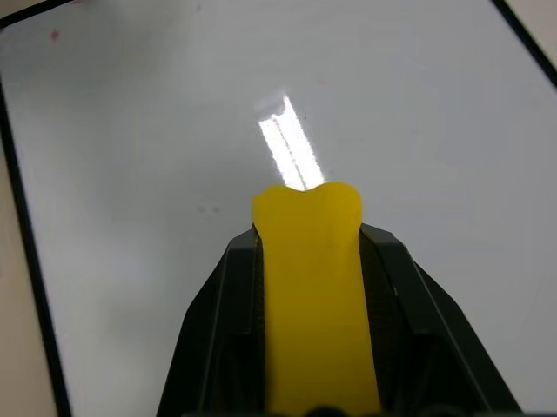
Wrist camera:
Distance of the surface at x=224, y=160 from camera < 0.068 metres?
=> nope
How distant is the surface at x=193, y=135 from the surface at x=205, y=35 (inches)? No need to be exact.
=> 2
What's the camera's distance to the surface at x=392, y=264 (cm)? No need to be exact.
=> 7
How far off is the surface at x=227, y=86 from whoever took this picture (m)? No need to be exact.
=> 0.14
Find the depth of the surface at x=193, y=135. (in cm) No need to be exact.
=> 14
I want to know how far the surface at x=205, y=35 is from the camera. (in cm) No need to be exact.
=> 15
